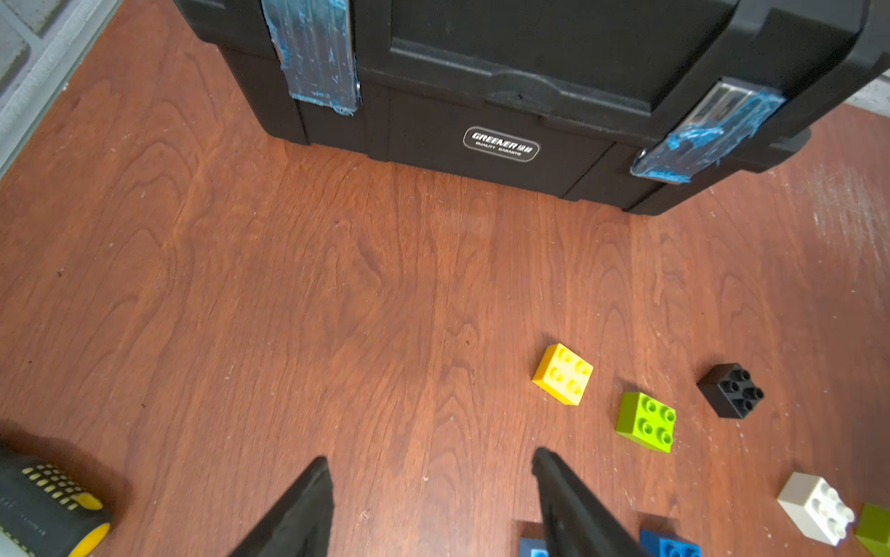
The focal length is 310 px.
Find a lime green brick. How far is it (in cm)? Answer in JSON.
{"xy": [647, 420], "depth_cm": 23.6}
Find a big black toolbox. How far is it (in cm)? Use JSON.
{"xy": [570, 82], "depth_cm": 18.8}
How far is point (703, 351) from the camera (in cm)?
28.4
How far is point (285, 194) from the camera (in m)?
0.260
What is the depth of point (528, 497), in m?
0.227
